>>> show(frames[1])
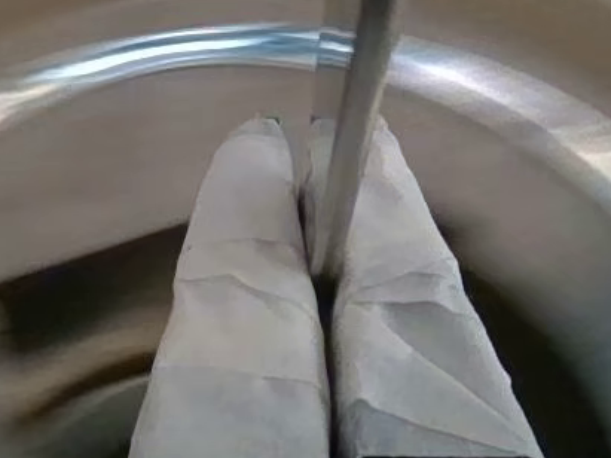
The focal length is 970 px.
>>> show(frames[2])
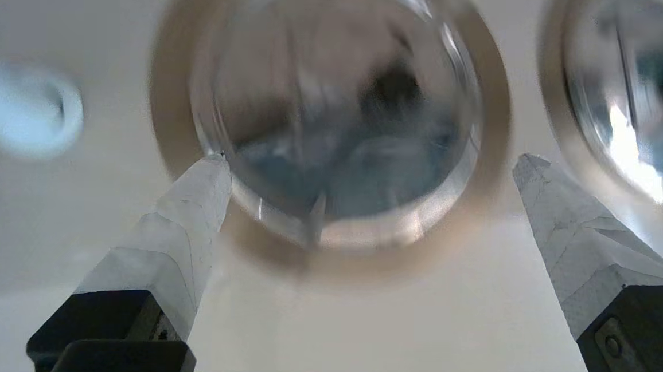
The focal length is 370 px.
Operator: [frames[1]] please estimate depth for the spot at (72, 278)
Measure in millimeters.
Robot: 204
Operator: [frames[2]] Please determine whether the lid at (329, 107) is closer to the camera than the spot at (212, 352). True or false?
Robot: false
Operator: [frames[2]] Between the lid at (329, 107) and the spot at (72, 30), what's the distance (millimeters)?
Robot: 200
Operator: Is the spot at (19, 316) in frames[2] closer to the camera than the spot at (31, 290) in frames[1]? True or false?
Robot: false
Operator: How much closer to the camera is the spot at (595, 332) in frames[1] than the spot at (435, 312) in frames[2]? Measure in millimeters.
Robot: 93
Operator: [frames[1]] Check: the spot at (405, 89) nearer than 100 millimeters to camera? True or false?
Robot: false
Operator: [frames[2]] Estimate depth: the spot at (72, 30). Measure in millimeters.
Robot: 279
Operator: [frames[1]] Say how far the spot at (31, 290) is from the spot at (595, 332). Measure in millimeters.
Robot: 123
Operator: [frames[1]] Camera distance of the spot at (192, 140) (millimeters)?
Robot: 225
